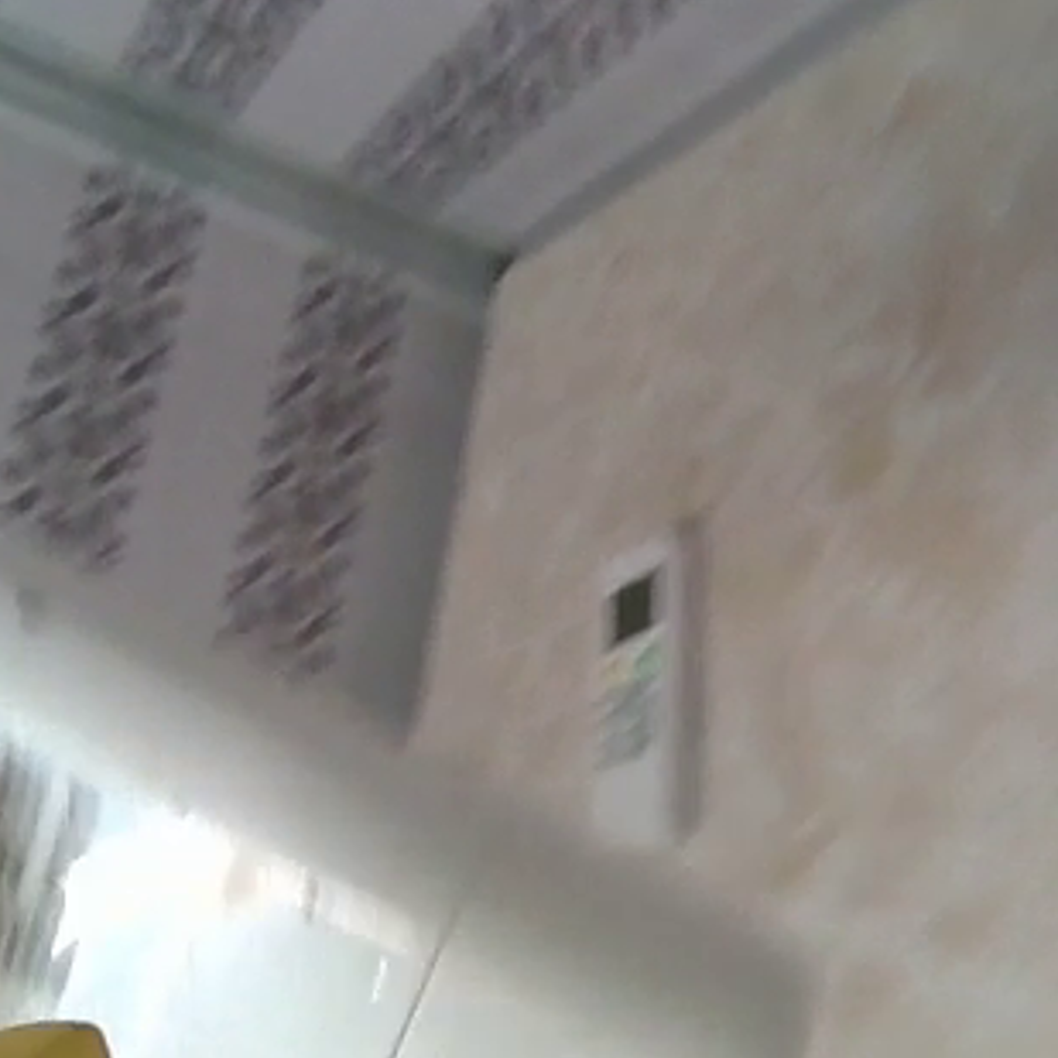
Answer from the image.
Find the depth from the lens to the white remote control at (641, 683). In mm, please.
553 millimeters.

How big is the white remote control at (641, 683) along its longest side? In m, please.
0.127 meters.

